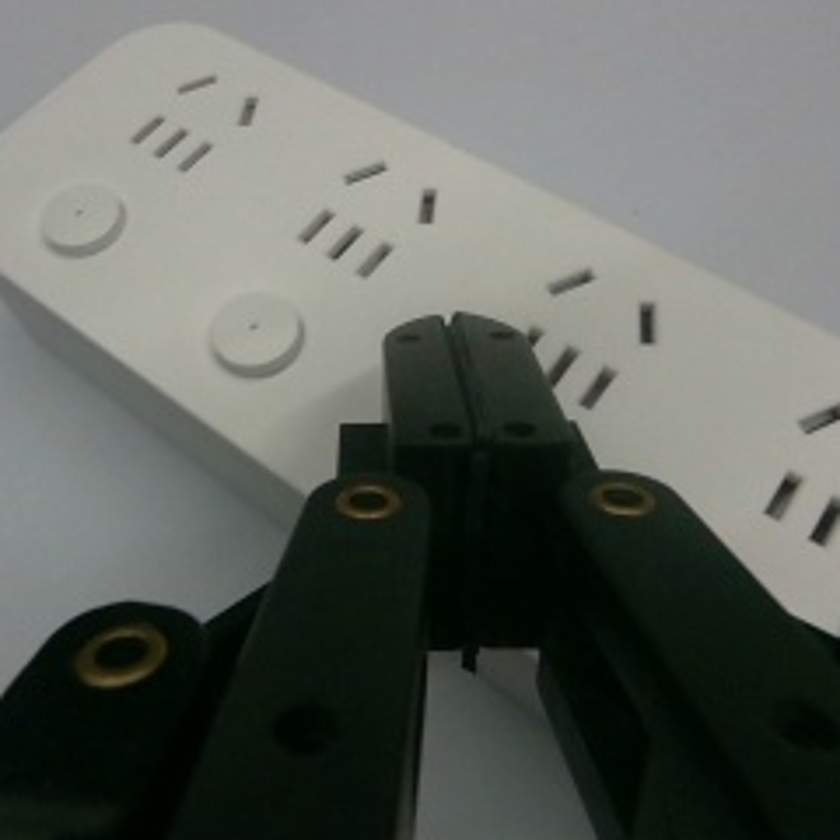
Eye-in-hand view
If the image is split into two equal columns numbered 0 and 1 from the left, which holds the white plastic four-socket power strip, column 0 or column 1? Return JSON.
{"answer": "column 0"}

Suppose the robot spins its wrist half a turn around the camera's viewing axis. Would the white plastic four-socket power strip then appear right or left of the round button near (82, 218)? Return JSON.
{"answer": "left"}

If someone blew on the round button near (82, 218) from the side facing away from the middle of the photo, which way would it drift in the image, right or left? Return JSON.
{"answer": "right"}

